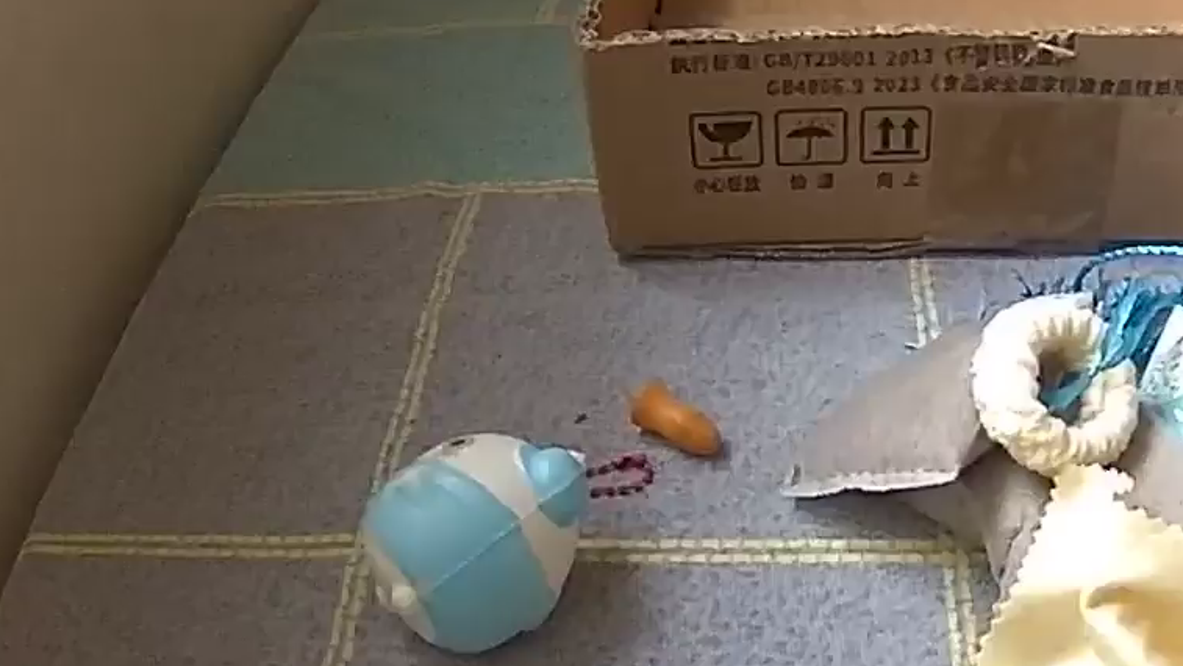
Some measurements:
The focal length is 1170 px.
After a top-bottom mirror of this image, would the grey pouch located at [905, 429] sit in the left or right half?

right

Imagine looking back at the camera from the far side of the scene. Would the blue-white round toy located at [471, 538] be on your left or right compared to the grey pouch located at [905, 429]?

right

